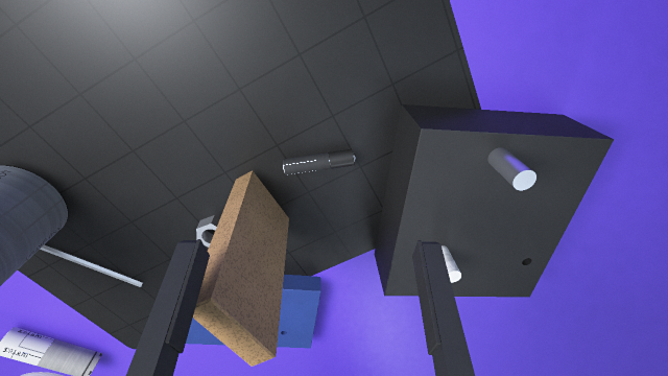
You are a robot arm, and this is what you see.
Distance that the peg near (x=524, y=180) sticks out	2.5 cm
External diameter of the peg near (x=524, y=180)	1.1 cm
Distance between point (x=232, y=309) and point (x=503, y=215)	15.6 cm
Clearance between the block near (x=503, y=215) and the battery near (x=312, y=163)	2.5 cm
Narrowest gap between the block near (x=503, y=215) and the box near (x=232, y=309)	6.6 cm
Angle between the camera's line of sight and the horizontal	59 degrees
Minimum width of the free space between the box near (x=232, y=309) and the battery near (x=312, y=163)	1.9 cm
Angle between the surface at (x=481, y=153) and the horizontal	0 degrees
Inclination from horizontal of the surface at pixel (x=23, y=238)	90 degrees
